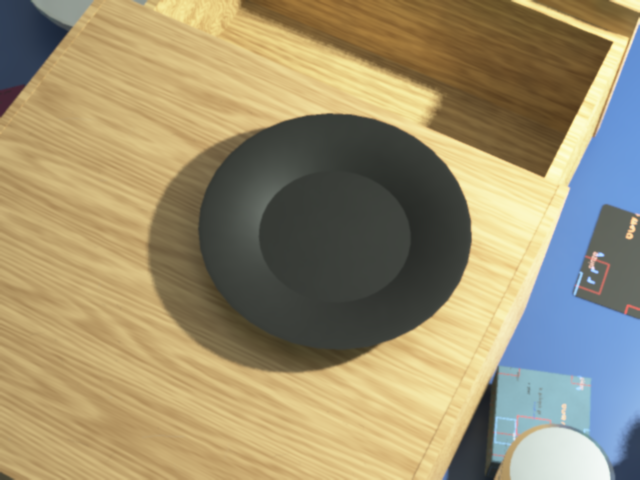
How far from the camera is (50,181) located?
76.8cm

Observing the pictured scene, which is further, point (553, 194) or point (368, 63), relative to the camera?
point (368, 63)

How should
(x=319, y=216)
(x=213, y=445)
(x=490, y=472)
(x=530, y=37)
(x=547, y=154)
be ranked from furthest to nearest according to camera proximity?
1. (x=547, y=154)
2. (x=530, y=37)
3. (x=490, y=472)
4. (x=319, y=216)
5. (x=213, y=445)

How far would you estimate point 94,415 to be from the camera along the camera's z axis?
2.276 feet

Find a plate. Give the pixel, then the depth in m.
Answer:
[335, 231], 0.751 m

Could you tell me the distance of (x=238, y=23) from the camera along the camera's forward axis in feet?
3.394

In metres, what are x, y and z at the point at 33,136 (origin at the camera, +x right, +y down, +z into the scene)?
(-0.178, -0.064, 0.784)

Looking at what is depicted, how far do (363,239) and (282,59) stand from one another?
31.0 centimetres

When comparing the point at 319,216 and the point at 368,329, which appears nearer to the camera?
the point at 368,329

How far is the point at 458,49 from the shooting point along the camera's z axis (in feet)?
3.177

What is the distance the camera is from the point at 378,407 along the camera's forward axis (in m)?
0.701

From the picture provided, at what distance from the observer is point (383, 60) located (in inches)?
40.14

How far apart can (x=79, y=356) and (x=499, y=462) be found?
0.291 m

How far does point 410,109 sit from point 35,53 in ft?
1.009

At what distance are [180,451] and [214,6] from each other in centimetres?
42.5

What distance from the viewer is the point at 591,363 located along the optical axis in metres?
0.901

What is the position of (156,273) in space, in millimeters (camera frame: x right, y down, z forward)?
(-96, 20, 739)

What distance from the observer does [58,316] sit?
72.3 cm
